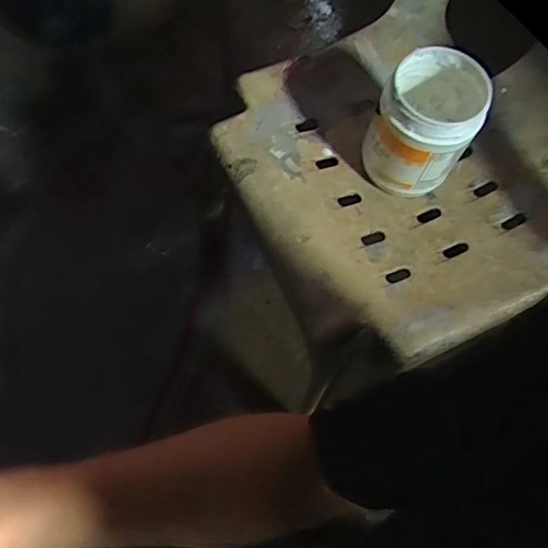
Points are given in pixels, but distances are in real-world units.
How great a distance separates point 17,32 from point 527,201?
1.20 m

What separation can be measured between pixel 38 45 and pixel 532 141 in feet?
3.72

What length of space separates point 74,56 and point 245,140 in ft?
3.01

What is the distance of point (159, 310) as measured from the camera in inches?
39.04

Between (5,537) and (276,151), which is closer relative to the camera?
(5,537)

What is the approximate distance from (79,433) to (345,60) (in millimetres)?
747

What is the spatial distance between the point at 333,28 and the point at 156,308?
0.66 meters

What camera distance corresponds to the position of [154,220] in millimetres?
1001

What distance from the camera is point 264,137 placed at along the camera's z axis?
641 mm

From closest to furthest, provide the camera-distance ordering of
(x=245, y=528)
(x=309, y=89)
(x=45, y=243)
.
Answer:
(x=245, y=528)
(x=309, y=89)
(x=45, y=243)

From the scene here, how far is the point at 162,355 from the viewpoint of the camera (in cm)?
101.0

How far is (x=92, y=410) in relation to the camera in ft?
3.32

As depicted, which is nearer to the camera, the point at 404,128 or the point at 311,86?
the point at 404,128

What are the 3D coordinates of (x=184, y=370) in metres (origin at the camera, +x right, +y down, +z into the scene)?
(-0.156, 0.168, 1.013)

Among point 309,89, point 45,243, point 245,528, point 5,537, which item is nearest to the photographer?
point 5,537

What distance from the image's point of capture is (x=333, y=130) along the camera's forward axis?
68.2cm

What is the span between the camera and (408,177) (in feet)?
2.00

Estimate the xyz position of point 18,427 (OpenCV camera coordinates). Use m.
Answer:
(-0.432, 0.259, 0.987)

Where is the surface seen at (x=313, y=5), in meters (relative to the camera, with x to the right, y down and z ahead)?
(0.083, -0.564, 1.226)

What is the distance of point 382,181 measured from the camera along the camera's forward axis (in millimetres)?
632

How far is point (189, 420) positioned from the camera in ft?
3.36

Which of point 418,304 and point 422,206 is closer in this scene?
point 418,304

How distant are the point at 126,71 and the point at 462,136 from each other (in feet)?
3.60
